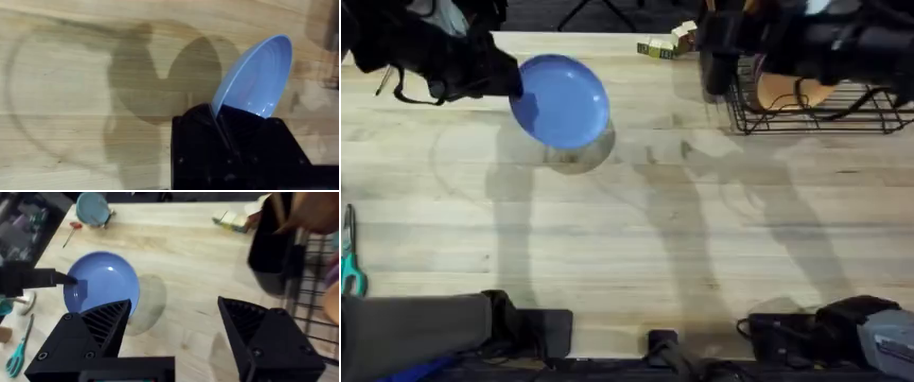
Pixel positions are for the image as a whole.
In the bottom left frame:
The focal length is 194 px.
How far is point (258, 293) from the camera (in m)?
0.404
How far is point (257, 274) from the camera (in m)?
0.301
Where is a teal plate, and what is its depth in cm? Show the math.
Position in the image: (93, 207)
Edge pixels: (76, 208), (108, 208)
Span in pixels = 108 - 76 = 32 px
True span ~ 11.2 cm
Distance = focal length * true span / span in pixels = 194 * 11.2 / 32 = 67.9 cm
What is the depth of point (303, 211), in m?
0.215
